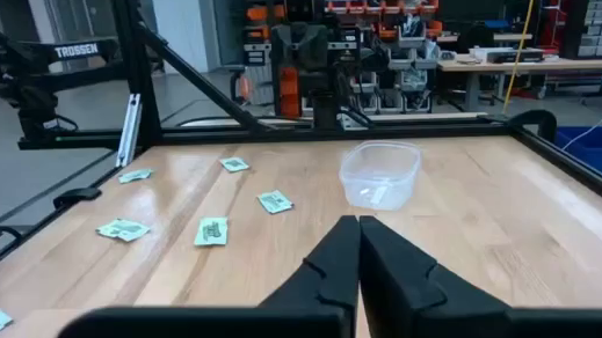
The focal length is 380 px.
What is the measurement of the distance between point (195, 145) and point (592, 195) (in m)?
0.677

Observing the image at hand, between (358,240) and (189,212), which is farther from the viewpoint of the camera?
(189,212)

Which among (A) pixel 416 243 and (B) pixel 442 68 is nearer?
(A) pixel 416 243

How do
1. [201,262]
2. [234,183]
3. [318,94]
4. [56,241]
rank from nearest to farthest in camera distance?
1. [201,262]
2. [56,241]
3. [234,183]
4. [318,94]

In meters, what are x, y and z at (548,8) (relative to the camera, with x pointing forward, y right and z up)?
(3.103, 2.145, 1.396)

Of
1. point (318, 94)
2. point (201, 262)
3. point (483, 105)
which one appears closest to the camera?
point (201, 262)

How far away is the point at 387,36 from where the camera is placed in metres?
2.180

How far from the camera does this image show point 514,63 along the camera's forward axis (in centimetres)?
211.0

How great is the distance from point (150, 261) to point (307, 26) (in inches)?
15.36

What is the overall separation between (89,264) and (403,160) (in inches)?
16.91

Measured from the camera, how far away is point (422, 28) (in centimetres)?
212.0

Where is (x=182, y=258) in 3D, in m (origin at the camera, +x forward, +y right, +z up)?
(0.407, -0.126, -0.096)

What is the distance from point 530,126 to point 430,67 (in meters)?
1.597

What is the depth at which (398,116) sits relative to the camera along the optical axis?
86.7cm

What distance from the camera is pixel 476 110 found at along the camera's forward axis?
8.307 ft

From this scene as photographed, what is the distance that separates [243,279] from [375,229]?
302 millimetres

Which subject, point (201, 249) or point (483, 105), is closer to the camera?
point (201, 249)

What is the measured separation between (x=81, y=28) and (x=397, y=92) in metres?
4.482

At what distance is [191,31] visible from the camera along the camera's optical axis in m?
5.018

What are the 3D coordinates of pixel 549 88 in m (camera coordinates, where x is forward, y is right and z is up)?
(4.286, 2.965, 0.964)

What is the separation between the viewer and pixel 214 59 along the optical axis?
513.3cm

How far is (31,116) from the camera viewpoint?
2.546 feet

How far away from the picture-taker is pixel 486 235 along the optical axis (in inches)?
16.15
